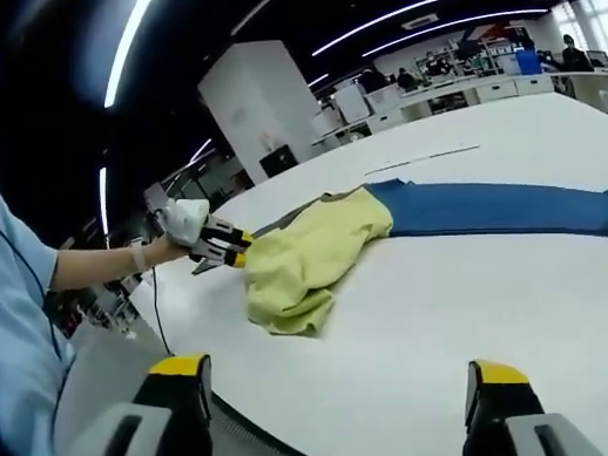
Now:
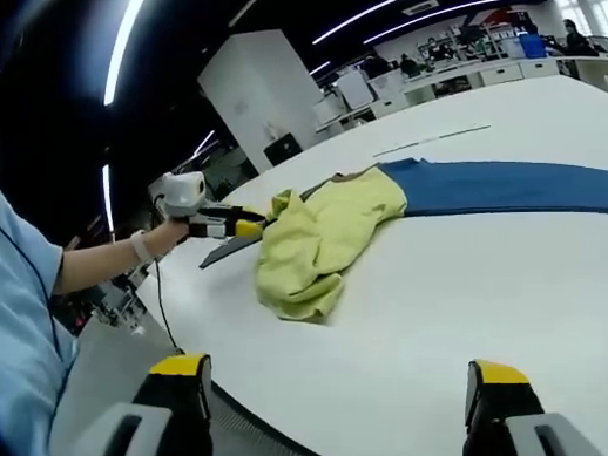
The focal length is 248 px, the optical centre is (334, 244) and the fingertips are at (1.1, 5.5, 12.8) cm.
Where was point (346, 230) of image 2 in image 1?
[334, 248]
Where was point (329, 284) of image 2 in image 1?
[320, 299]
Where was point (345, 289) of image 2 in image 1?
[335, 305]
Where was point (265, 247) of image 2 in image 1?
[256, 263]
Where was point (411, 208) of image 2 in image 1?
[396, 228]
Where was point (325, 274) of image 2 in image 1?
[315, 289]
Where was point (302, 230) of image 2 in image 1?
[291, 247]
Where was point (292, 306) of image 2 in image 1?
[285, 321]
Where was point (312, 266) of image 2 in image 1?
[302, 281]
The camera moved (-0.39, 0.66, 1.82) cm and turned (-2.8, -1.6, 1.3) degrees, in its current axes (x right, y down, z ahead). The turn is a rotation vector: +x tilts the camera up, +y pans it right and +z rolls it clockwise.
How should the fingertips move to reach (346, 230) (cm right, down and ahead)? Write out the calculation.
In image 1: (334, 248)
Lens distortion: small
Without the rotation = (334, 248) rotated by (2.8, 1.6, -1.3) degrees = (341, 236)
Parallax in y = 236 - 230 = 6 px, too small to triangulate
Estimated depth: about 31.0 cm
Right of the camera = (x - centre x) * depth / focal length = (346 - 334) * 31.0 / 248 = 1.5 cm
Down from the camera = (y - centre y) * depth / focal length = (230 - 244) * 31.0 / 248 = -1.8 cm
Offset = (right, down, depth) - fingertips = (1.5, -1.8, 31.0) - (1.1, 5.5, 12.8) = (0.4, -7.3, 18.2) cm
Would the fingertips close on that exact spot? no
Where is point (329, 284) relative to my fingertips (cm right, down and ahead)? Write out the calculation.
In image 1: (320, 299)
Lens distortion: small
Without the rotation = (320, 299) rotated by (2.8, 1.6, -1.3) degrees = (328, 287)
Parallax in y = 287 - 284 = 3 px, too small to triangulate
Estimated depth: about 24.9 cm
Right of the camera = (x - centre x) * depth / focal length = (329 - 334) * 24.9 / 248 = -0.5 cm
Down from the camera = (y - centre y) * depth / focal length = (284 - 244) * 24.9 / 248 = 4.0 cm
Offset = (right, down, depth) - fingertips = (-0.5, 4.0, 24.9) - (1.1, 5.5, 12.8) = (-1.6, -1.5, 12.1) cm
Would the fingertips close on that exact spot? no
